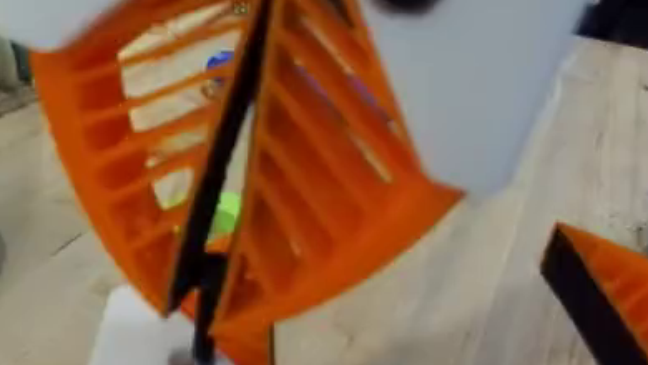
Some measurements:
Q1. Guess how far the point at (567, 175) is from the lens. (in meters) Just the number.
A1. 0.57

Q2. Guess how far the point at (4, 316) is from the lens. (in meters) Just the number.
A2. 0.35

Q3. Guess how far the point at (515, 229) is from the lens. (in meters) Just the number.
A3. 0.49

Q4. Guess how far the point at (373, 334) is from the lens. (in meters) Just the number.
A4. 0.38

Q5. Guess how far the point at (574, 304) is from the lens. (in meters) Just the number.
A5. 0.19

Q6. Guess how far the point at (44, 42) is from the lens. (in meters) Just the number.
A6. 0.11

